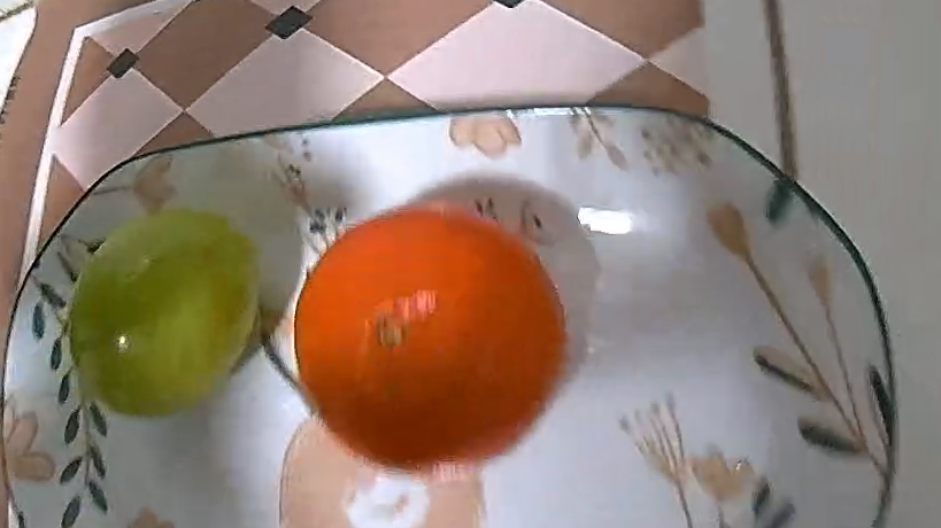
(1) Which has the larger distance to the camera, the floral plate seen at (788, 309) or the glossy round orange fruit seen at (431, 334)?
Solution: The floral plate.
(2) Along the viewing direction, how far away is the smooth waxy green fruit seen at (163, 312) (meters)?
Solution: Approx. 0.160 meters.
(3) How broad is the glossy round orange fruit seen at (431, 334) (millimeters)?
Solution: Approx. 62 millimeters.
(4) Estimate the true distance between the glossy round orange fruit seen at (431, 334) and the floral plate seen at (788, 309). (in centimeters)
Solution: Approx. 8.8 centimeters.
